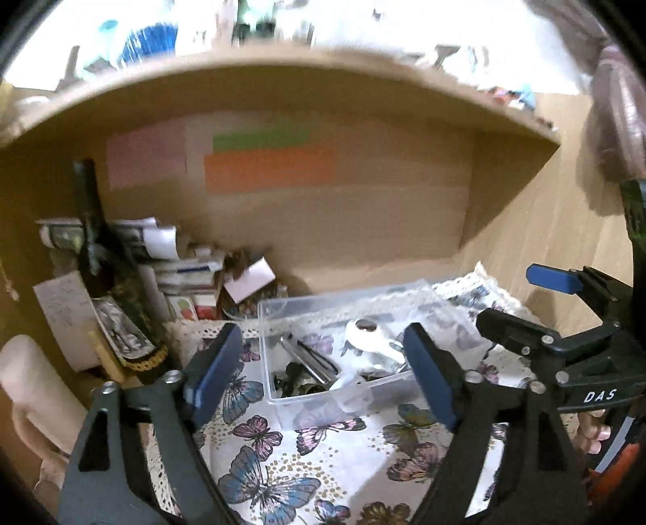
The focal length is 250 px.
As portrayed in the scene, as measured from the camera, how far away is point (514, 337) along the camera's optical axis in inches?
3.72

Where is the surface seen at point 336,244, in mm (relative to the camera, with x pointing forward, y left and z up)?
(445, -24, 29)

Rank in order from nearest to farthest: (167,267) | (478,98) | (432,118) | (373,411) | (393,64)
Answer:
(393,64) → (478,98) → (373,411) → (167,267) → (432,118)

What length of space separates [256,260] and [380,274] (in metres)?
0.262

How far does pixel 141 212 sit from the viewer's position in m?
0.319

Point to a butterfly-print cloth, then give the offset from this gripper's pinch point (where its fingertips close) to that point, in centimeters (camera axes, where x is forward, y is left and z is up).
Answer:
(323, 465), offset (5.3, -0.1, -16.7)

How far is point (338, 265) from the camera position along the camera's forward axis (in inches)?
18.28

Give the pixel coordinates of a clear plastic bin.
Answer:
[267,347]

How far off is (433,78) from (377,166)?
0.249 meters

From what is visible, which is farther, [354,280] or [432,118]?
[354,280]

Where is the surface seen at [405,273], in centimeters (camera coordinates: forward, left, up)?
(51.8, -18.0, -2.7)

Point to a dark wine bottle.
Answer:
(105, 279)

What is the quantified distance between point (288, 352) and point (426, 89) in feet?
1.162

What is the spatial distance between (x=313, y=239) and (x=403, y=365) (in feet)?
0.827

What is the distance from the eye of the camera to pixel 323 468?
18.0cm

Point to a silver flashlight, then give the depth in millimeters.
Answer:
(307, 360), 303 millimeters

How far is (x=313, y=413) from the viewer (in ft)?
0.684

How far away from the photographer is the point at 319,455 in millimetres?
192

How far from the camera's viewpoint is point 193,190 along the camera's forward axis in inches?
13.20

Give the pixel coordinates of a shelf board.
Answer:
[283,69]

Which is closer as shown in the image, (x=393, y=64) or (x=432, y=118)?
(x=393, y=64)

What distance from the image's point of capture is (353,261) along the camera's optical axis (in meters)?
0.469
